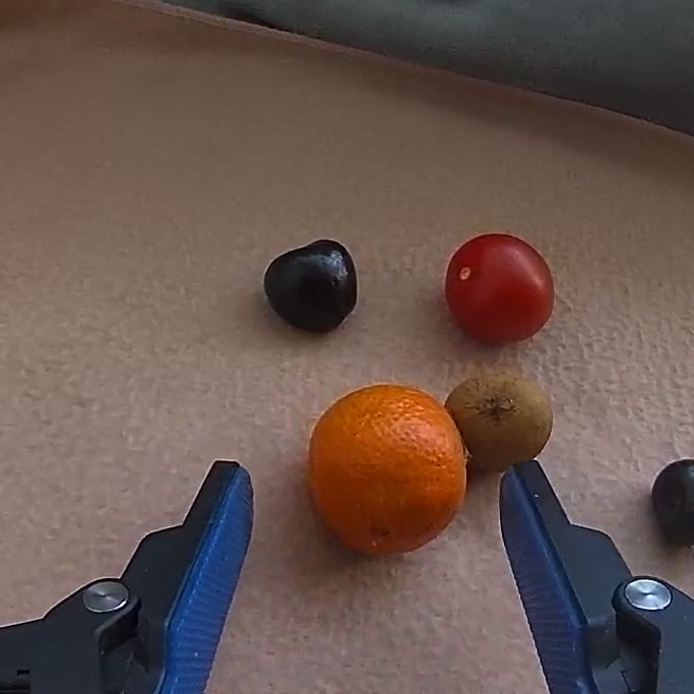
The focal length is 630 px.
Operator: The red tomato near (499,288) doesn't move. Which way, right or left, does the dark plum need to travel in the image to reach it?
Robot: right
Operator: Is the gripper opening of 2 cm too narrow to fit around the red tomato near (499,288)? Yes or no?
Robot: yes
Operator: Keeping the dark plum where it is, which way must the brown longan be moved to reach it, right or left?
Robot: left
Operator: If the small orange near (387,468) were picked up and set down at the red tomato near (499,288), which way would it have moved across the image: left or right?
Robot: right
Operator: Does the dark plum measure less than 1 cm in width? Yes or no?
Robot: no
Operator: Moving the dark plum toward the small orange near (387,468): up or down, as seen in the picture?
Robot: down
